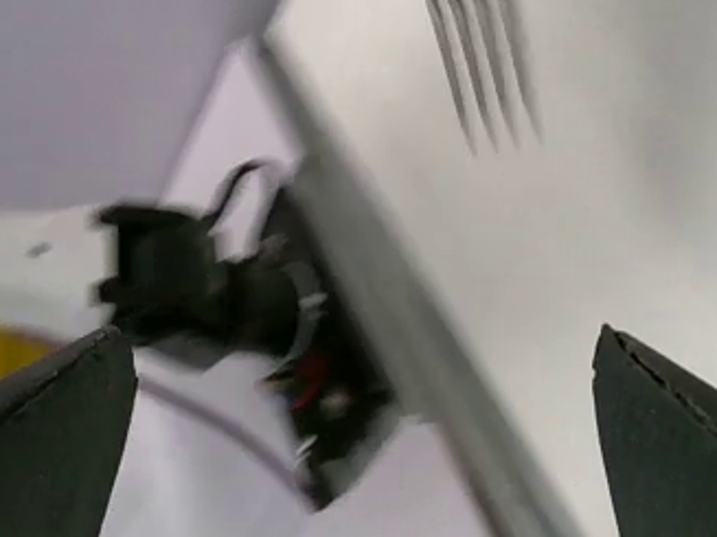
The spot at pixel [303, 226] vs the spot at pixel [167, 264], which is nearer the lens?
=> The spot at pixel [167, 264]
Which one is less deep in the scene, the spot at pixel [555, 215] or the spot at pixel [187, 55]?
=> The spot at pixel [555, 215]
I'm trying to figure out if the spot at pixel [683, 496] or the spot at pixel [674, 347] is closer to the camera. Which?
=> The spot at pixel [683, 496]
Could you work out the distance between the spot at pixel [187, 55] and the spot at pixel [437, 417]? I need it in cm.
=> 44.8 cm
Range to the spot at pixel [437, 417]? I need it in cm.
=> 46.3 cm
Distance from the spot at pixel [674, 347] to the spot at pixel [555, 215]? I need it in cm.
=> 9.5 cm
